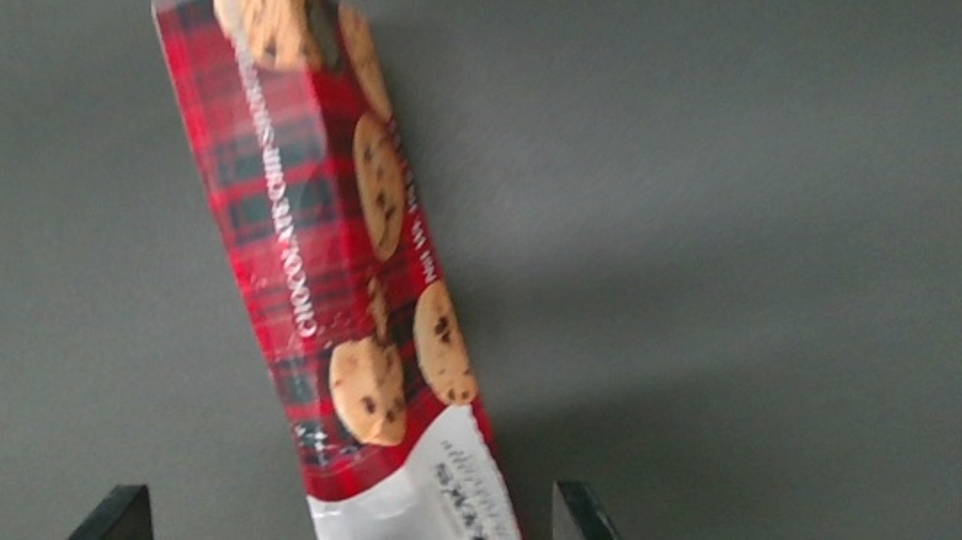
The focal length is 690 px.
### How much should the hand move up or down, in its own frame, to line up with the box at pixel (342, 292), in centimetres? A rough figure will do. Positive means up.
4

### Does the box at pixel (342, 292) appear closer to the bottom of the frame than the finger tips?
no

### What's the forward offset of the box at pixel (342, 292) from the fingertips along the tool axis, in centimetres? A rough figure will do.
2

